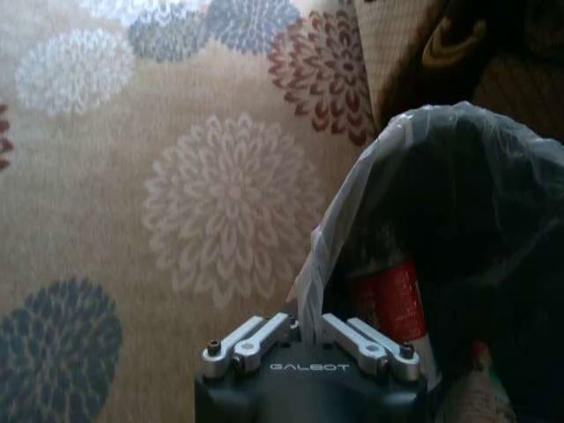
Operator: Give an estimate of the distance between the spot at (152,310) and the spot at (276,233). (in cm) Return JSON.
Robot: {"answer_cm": 26.4}
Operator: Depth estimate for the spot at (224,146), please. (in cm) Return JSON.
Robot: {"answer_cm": 68.1}
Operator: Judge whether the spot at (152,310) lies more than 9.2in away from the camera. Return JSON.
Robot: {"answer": true}
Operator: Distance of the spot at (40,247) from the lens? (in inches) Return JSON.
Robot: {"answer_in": 21.7}
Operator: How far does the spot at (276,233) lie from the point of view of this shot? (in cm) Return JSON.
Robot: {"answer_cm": 61.0}
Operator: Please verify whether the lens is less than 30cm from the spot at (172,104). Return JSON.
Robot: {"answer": false}
